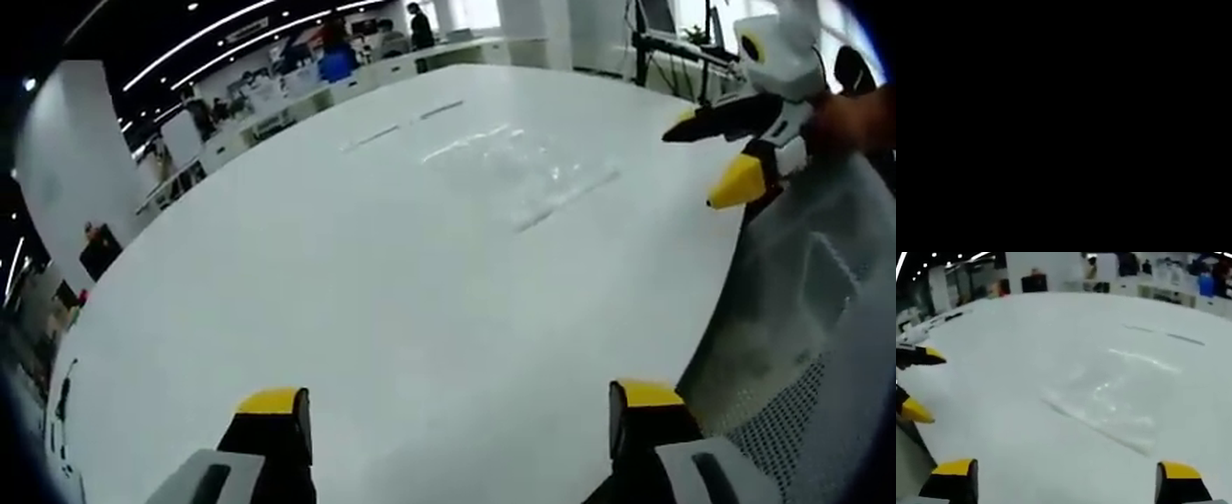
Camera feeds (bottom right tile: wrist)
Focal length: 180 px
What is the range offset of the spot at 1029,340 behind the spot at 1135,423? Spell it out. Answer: Twenty-five centimetres.
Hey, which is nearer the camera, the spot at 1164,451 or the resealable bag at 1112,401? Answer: The spot at 1164,451.
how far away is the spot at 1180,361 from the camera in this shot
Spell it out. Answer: Thirty-four centimetres.
